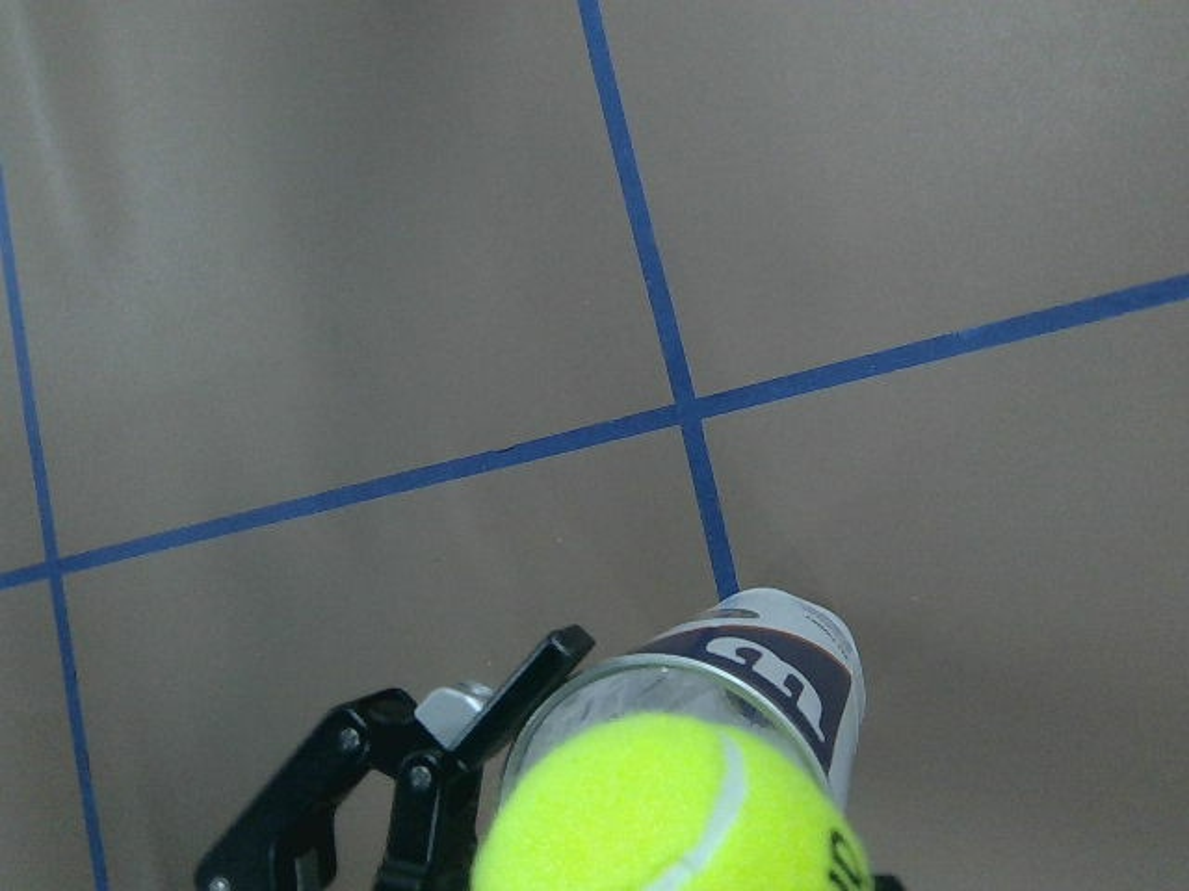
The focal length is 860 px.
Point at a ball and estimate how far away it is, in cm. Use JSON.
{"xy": [651, 802], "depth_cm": 10.8}
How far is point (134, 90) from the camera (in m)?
0.507
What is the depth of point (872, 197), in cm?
37.8
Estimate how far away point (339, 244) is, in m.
0.462
